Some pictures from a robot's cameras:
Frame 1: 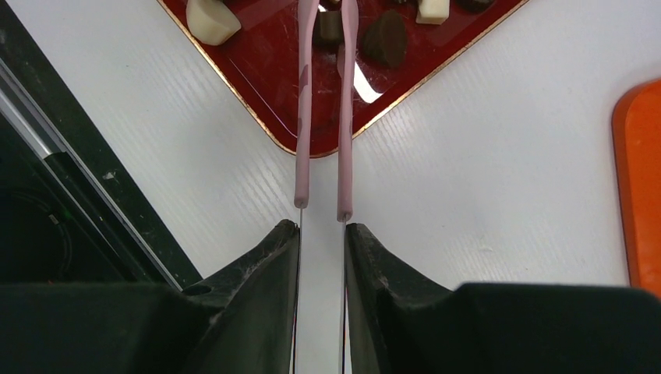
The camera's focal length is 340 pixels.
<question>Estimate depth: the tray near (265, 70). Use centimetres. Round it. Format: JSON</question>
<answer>{"estimate_cm": 21}</answer>
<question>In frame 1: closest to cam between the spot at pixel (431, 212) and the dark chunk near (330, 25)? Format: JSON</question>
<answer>{"estimate": "dark chunk near (330, 25)"}</answer>
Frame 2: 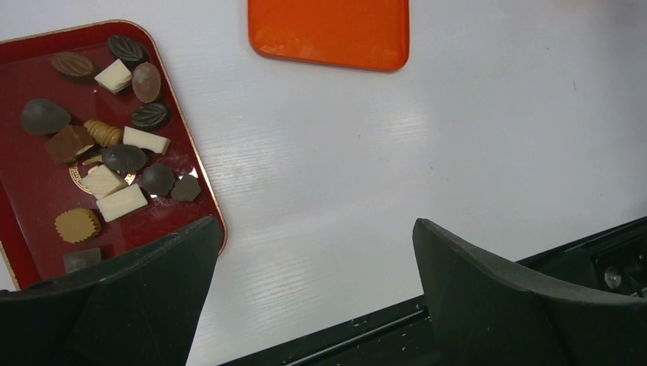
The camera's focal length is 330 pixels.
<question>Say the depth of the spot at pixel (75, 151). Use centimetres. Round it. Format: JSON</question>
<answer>{"estimate_cm": 28}</answer>
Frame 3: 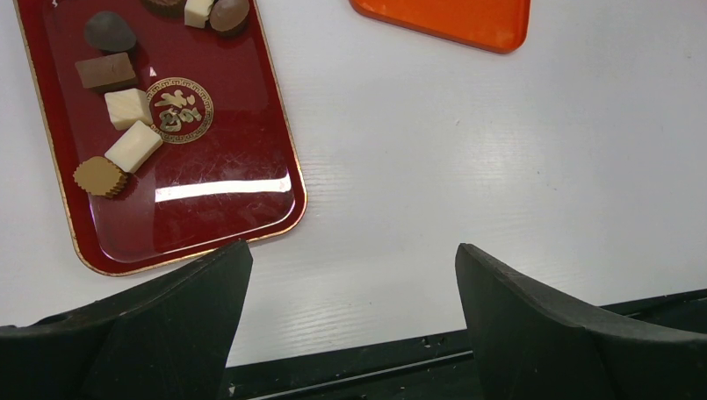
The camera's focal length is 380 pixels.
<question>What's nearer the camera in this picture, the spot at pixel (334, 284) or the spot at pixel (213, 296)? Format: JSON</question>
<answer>{"estimate": "spot at pixel (213, 296)"}</answer>
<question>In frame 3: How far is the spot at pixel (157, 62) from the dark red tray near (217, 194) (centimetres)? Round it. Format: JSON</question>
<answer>{"estimate_cm": 12}</answer>
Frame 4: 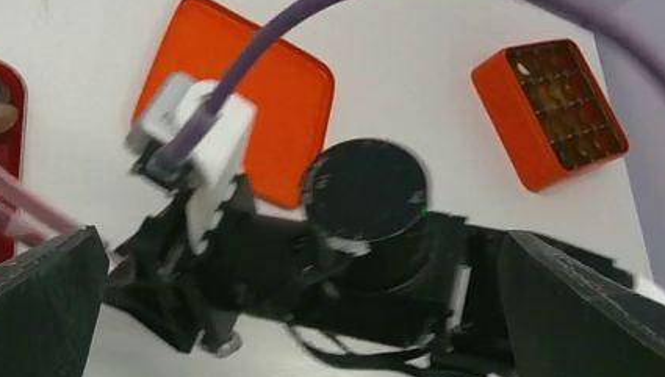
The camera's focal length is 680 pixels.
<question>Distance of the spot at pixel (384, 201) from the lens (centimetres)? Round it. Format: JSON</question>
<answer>{"estimate_cm": 29}</answer>
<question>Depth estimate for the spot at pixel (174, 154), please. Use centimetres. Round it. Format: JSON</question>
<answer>{"estimate_cm": 30}</answer>
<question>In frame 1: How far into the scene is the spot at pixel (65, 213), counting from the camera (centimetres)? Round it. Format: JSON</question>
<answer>{"estimate_cm": 22}</answer>
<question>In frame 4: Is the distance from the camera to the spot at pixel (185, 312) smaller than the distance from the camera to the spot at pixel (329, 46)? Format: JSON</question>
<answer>{"estimate": true}</answer>
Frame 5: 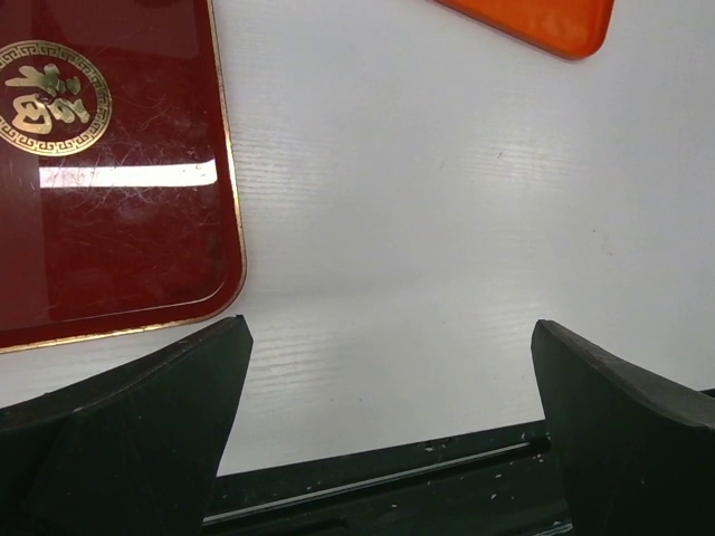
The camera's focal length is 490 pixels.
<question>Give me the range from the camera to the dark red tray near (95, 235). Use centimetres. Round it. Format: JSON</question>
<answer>{"estimate_cm": 26}</answer>
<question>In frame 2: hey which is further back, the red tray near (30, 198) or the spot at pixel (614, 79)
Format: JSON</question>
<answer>{"estimate": "spot at pixel (614, 79)"}</answer>
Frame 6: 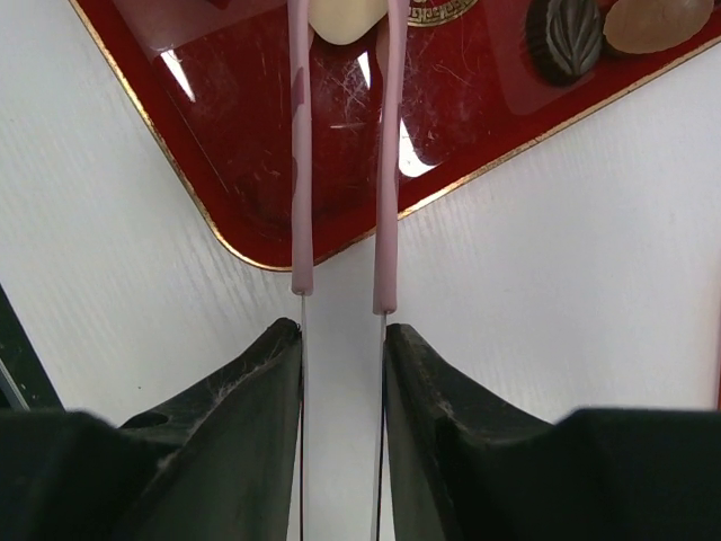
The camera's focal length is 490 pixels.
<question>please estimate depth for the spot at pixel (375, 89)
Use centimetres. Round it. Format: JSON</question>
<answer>{"estimate_cm": 19}</answer>
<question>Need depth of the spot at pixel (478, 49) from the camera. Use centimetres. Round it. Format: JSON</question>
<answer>{"estimate_cm": 19}</answer>
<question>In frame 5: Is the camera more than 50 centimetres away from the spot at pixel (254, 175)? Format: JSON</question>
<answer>{"estimate": false}</answer>
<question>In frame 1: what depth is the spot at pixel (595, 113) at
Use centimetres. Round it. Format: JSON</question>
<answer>{"estimate_cm": 22}</answer>
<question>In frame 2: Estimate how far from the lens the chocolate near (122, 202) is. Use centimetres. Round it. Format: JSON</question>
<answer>{"estimate_cm": 29}</answer>
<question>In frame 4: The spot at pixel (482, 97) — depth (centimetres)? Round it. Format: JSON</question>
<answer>{"estimate_cm": 89}</answer>
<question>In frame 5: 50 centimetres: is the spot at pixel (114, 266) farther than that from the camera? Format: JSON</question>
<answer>{"estimate": false}</answer>
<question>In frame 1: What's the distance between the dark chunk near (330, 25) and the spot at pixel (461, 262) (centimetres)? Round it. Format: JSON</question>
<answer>{"estimate_cm": 18}</answer>
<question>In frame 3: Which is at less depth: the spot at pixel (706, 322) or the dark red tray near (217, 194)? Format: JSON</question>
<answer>{"estimate": "dark red tray near (217, 194)"}</answer>
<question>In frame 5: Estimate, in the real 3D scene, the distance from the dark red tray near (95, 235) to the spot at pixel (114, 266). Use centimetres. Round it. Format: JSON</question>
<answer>{"estimate_cm": 2}</answer>
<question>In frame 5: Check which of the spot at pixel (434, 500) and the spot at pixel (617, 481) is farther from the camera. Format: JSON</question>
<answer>{"estimate": "spot at pixel (434, 500)"}</answer>
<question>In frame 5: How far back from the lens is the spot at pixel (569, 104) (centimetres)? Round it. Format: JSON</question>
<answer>{"estimate_cm": 34}</answer>
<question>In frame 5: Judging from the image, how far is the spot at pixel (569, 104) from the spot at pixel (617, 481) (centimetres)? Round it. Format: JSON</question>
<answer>{"estimate_cm": 32}</answer>
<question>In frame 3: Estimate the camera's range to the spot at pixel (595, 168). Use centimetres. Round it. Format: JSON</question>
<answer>{"estimate_cm": 39}</answer>
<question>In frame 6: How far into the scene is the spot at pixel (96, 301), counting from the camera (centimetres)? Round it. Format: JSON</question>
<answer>{"estimate_cm": 20}</answer>
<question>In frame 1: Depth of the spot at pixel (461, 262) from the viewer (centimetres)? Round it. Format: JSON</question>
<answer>{"estimate_cm": 24}</answer>
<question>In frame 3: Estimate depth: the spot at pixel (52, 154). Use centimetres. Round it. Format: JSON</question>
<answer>{"estimate_cm": 28}</answer>
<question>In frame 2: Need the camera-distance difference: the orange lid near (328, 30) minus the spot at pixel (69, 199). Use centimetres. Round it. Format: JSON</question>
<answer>{"estimate_cm": 8}</answer>
